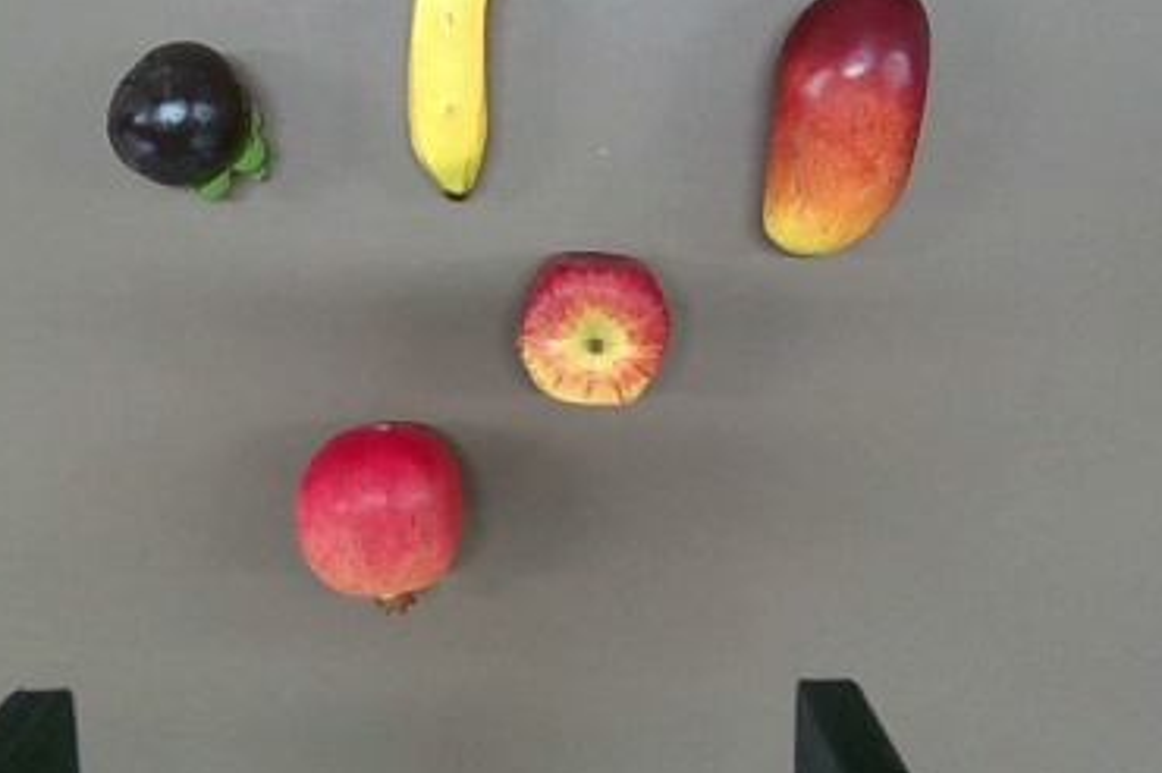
Q: Considering only the image's vertical axis, to reach the uniformly red round fruit located at (x=381, y=488), which way does the apple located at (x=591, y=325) need to move?
A: down
Q: Relative to the uniformly red round fruit located at (x=381, y=488), is the apple on the left or the right in the image?
A: right
Q: Is the apple wider than 10 cm across?
A: No.
Q: Is the uniformly red round fruit located at (x=381, y=488) thinner than 20 cm across?
A: Yes.
